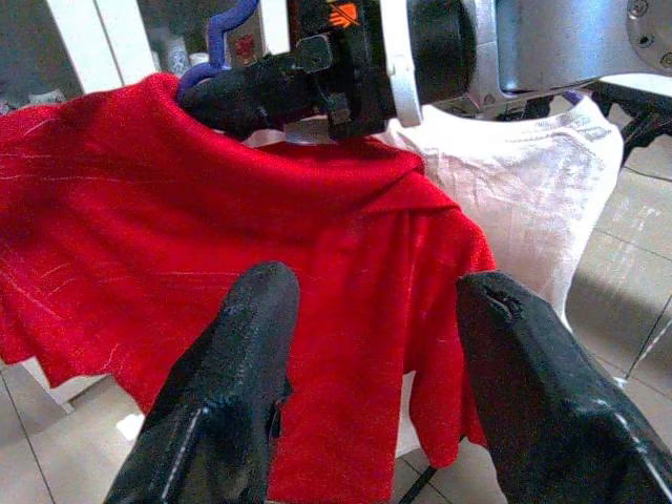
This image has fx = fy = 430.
**Question:** If I'm looking through this camera, how far away is the red shirt at pixel column 211, row 264? Answer in cm.
**Answer:** 25.8 cm.

**Question:** Identify the one closer to the camera: the point at column 224, row 54 or the point at column 256, row 393.
**Answer:** The point at column 256, row 393.

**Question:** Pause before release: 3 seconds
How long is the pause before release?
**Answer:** 3 seconds

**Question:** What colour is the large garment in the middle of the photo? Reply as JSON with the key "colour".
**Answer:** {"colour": "red"}

**Question:** quick q: the point at column 258, row 342 farther from cam than the point at column 124, row 311? Yes or no?
**Answer:** No.

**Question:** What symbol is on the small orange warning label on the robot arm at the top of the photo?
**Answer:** A hand with a line through it

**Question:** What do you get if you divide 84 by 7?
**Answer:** 84 divided by 7 is 12.

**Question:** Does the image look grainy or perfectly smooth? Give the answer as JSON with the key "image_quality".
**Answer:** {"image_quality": "grainy"}

